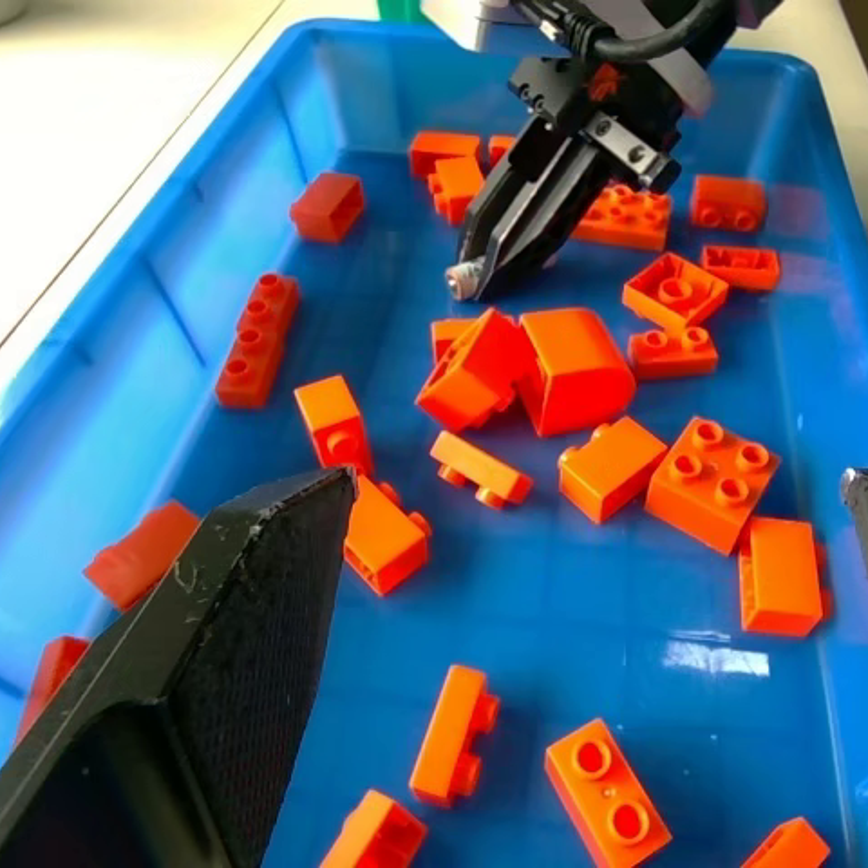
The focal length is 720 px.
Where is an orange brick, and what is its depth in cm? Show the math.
Pixel: (615, 818)
Edges: (572, 818), (636, 780)
Size in the image = sqrt((636 - 572)^2 + (818 - 780)^2) = 74 px
True size: about 1.6 cm
Depth = focal length * true size / size in the image = 720 * 1.6 / 74 = 15.6 cm
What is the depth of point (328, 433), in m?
0.20
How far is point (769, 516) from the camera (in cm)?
21.6
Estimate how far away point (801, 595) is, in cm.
18.8
